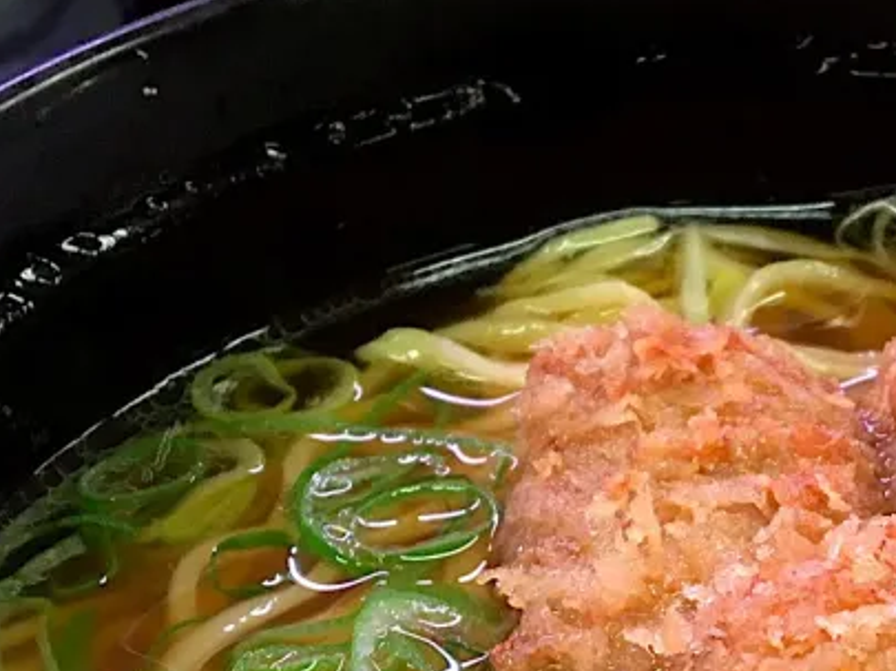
Question: The sliced green onion seen at (388, 501) length? Reply in plain English.
Answer: around 0.015m

Question: How far off is the sliced green onion seen at (388, 501) from whoever took this picture? Reply in plain English.
Answer: It's 0.218m away.

